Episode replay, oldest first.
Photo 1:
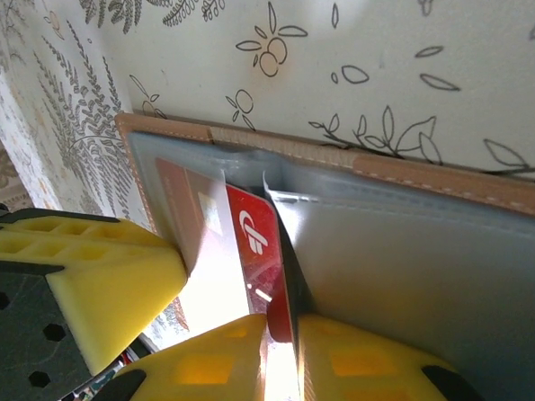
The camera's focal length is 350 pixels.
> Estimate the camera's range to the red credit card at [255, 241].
I'd estimate 89 mm.
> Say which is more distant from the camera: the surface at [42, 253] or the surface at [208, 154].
the surface at [42, 253]
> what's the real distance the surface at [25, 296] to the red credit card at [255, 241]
Somewhere around 68 mm.
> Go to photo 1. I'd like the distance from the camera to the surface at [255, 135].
Around 82 mm.
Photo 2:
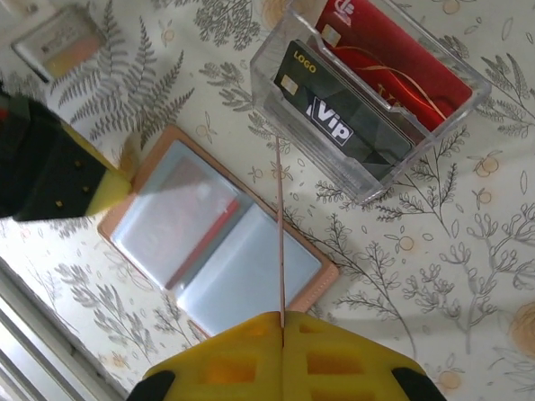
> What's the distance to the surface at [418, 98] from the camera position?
The surface at [418, 98] sits about 175 mm away.
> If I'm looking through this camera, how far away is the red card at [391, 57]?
Close to 172 mm.
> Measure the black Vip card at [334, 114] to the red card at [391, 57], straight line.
Looks like 41 mm.
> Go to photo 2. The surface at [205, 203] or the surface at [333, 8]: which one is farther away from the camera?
The surface at [205, 203] sits farther back.
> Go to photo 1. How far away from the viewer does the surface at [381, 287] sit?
The depth is 69 mm.
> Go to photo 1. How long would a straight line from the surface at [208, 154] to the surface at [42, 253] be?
Just about 67 mm.
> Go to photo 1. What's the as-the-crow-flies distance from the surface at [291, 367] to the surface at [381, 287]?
Estimated: 48 mm.
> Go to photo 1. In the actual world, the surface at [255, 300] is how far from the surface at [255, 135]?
~48 mm
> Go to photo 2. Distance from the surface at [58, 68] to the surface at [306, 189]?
About 161 mm apart.
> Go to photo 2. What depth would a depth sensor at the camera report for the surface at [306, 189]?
Somewhere near 239 mm.
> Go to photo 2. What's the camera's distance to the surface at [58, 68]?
Somewhere near 191 mm.
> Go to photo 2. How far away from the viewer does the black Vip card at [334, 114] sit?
Roughly 196 mm.
